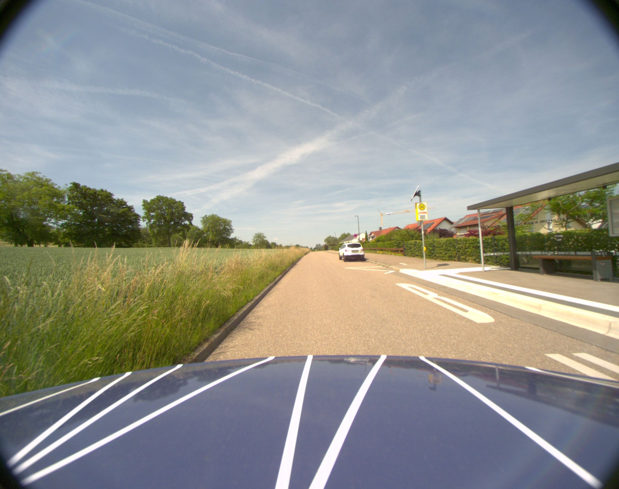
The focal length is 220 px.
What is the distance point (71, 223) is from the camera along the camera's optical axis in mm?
39073

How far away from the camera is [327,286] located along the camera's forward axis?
28.2 feet

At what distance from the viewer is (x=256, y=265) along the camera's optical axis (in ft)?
24.5

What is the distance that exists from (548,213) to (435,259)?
22.3 ft

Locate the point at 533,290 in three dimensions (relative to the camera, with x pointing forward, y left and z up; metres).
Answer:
(5.80, -5.95, -1.15)

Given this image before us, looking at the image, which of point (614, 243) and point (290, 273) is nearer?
point (614, 243)

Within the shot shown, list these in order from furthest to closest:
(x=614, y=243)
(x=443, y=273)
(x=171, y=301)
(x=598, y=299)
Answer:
(x=443, y=273) → (x=614, y=243) → (x=598, y=299) → (x=171, y=301)

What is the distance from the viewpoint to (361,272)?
1238cm

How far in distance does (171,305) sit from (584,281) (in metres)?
10.5

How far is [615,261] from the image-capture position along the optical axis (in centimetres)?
552

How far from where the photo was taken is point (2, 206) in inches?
1289

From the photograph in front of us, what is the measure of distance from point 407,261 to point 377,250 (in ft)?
38.4

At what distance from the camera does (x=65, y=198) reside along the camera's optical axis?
41493mm

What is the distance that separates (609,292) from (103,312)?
955cm

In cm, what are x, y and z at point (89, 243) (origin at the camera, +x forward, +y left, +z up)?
(4045, 4124, 65)

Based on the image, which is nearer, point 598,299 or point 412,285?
point 598,299

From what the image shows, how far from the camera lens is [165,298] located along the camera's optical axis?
10.9 ft

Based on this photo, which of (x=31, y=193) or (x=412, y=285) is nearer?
(x=412, y=285)

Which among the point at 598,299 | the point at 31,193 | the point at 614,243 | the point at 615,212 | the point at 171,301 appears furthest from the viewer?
the point at 31,193

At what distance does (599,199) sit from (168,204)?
92.8m

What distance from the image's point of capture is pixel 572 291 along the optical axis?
211 inches

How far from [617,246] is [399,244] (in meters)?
15.3

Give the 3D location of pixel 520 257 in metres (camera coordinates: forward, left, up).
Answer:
(8.01, -7.73, -0.39)
